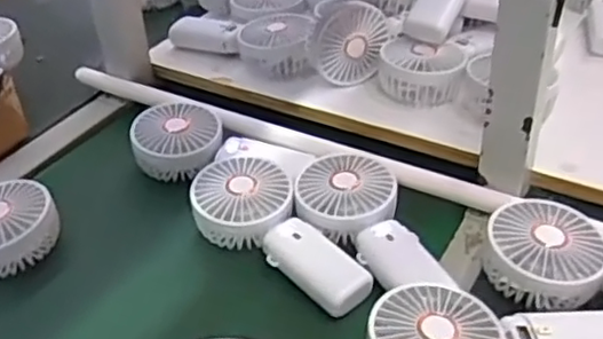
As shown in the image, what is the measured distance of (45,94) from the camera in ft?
2.837

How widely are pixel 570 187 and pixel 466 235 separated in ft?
0.336

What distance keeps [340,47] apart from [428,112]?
0.110 metres

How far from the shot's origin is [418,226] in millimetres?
636

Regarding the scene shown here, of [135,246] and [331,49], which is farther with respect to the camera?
[331,49]

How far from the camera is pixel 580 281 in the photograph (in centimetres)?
51.3

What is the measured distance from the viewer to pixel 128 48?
790 millimetres

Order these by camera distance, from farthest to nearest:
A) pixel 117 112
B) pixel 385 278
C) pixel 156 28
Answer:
pixel 156 28, pixel 117 112, pixel 385 278

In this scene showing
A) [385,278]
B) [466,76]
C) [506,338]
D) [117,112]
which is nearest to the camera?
[506,338]

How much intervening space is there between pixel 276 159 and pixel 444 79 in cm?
18.4

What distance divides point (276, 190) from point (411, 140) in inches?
5.87

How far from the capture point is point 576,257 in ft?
1.737

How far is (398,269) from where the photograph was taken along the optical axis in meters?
0.565

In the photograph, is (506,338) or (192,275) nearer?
(506,338)

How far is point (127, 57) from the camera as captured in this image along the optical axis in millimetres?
794

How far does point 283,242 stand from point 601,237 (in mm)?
242

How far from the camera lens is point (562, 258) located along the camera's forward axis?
20.84 inches

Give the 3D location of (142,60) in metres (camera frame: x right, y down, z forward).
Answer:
(-0.177, -0.122, 0.800)

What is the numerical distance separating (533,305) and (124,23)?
0.506 m

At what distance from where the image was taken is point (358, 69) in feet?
2.428

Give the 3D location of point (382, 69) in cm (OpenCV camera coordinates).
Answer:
(8.1, -10.1, 72.2)

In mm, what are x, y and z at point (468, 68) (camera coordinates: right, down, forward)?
(162, -99, 701)

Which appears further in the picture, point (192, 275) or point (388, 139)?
point (388, 139)
